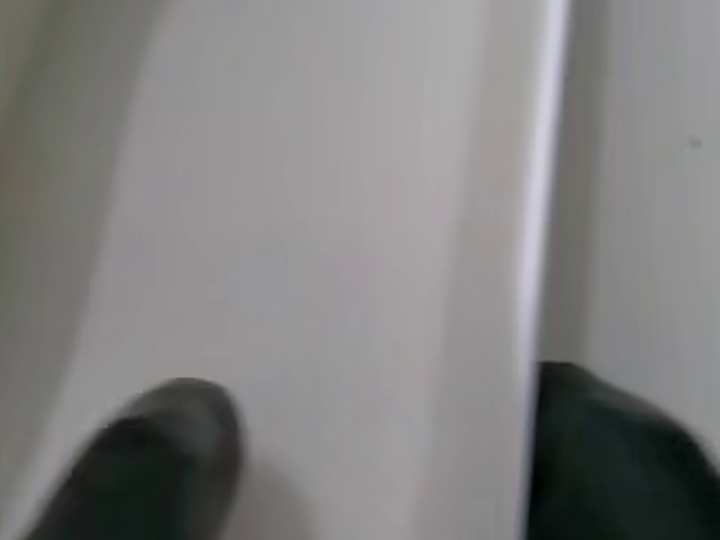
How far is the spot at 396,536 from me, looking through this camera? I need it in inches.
3.9

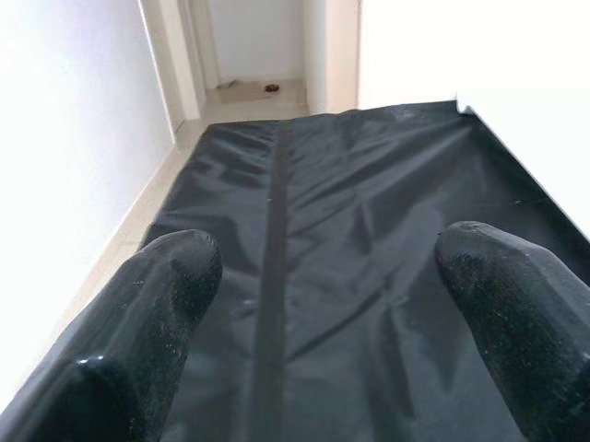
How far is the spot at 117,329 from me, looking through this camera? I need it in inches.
2.3

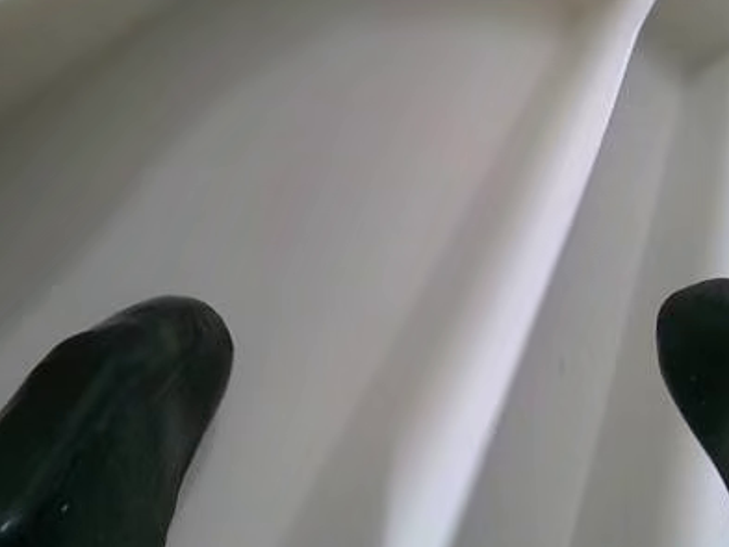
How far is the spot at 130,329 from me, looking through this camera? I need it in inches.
3.1

